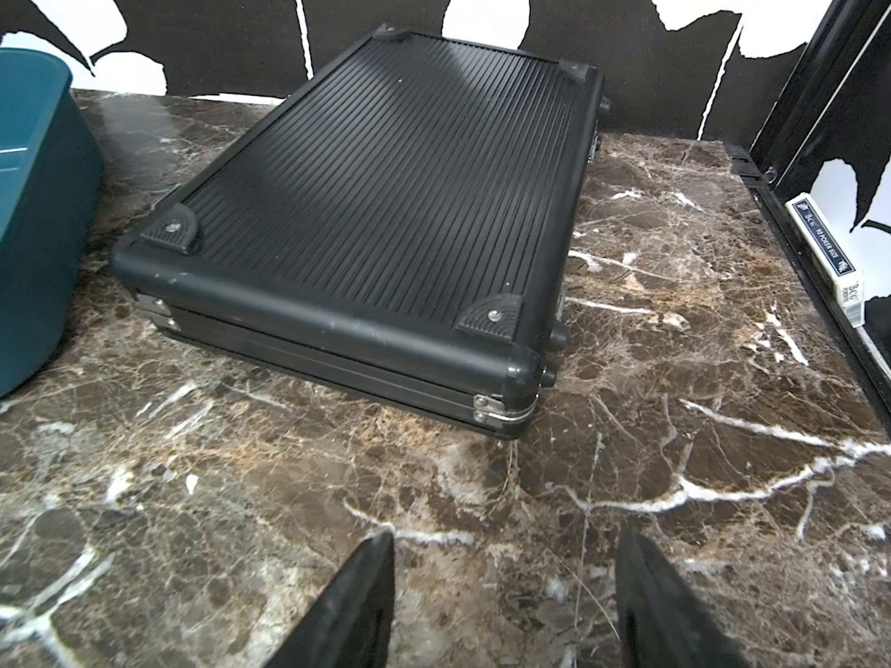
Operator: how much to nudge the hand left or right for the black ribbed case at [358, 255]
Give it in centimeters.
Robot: Left: 6.9 cm
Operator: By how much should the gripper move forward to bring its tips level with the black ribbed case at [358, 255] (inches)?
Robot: 5.2 in
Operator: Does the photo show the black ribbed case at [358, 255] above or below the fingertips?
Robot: Above
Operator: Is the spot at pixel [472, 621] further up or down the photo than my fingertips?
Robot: Down
